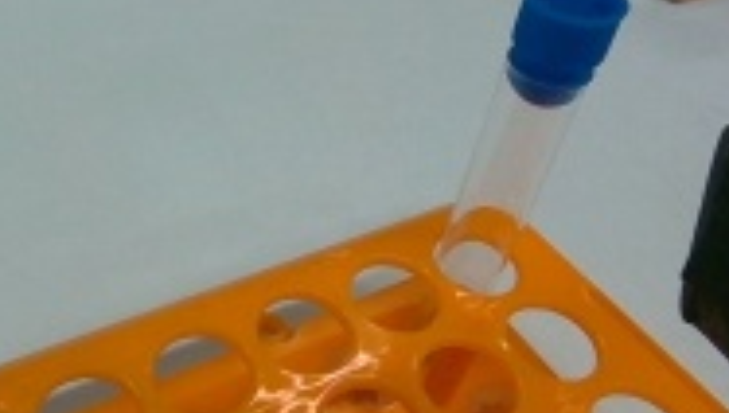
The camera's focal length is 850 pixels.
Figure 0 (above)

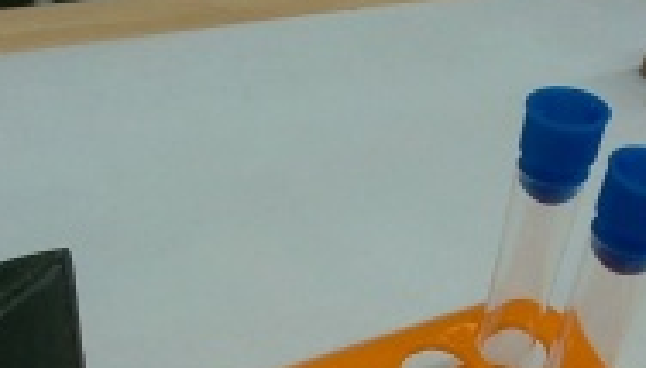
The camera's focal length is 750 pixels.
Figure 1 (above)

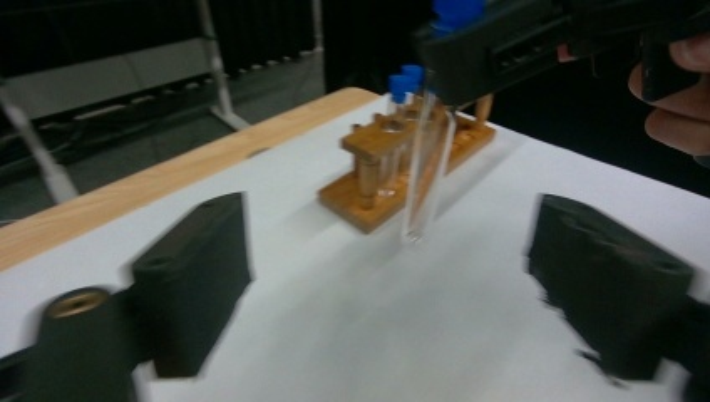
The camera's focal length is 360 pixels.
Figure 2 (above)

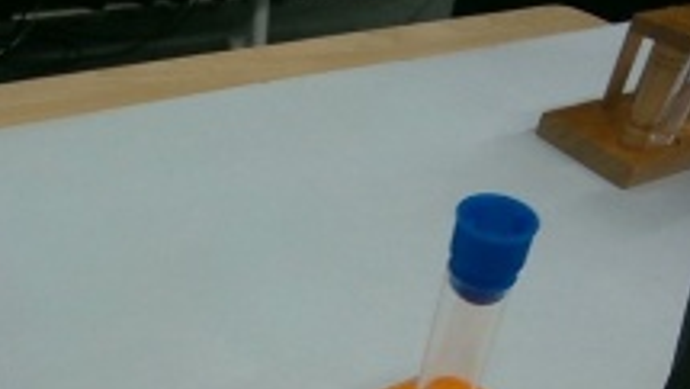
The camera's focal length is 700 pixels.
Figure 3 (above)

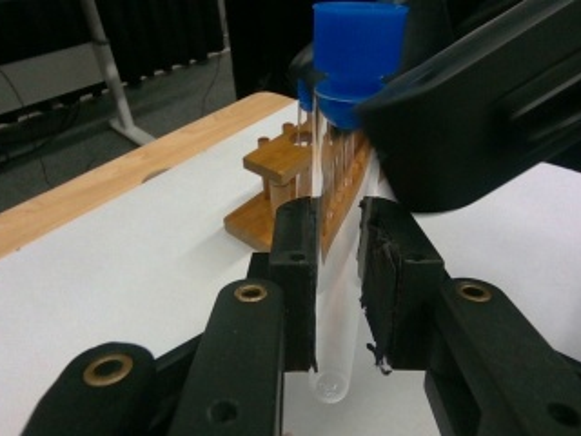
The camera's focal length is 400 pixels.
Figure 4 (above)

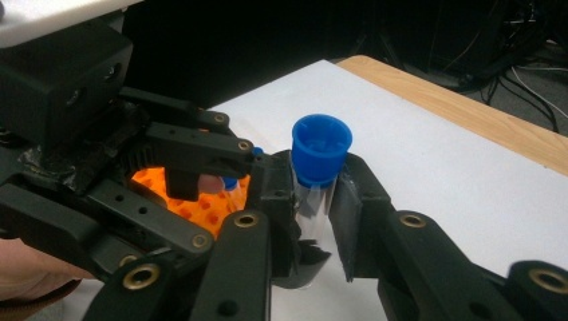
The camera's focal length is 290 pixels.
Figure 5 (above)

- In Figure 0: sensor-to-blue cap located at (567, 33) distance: 145 mm
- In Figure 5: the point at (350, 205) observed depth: 78 mm
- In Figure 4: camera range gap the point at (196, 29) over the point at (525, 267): 2080 mm
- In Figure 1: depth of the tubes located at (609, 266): 135 mm
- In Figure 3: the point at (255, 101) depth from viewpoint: 439 mm
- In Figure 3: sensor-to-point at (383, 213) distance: 354 mm
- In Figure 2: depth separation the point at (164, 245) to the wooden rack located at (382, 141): 216 mm
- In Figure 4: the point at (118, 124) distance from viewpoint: 1807 mm
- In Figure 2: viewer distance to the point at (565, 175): 407 mm
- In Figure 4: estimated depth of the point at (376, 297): 83 mm
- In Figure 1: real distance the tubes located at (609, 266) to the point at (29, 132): 271 mm
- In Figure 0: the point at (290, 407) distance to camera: 158 mm
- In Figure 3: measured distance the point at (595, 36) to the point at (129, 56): 1610 mm
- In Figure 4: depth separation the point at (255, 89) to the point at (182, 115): 484 mm
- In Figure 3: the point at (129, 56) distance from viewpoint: 1974 mm
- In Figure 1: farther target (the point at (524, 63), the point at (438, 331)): the point at (524, 63)
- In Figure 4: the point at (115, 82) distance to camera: 1642 mm
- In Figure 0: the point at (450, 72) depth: 334 mm
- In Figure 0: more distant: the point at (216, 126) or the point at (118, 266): the point at (216, 126)
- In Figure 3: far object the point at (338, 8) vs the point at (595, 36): the point at (338, 8)
